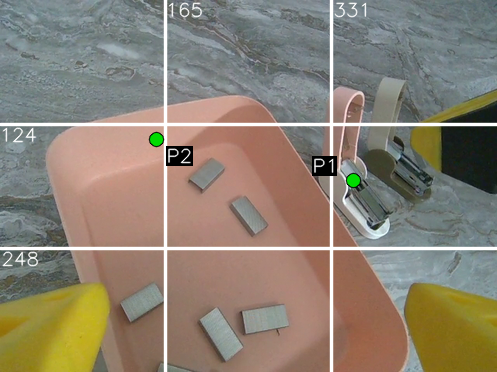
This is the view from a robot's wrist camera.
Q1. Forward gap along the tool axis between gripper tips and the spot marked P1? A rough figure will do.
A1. Approximately 14 centimetres

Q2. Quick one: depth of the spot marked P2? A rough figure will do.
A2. Approximately 19 centimetres

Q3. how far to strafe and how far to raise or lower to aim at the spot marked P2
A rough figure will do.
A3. 6 centimetres to the left, 2 centimetres up

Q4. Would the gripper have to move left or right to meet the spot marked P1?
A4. Right

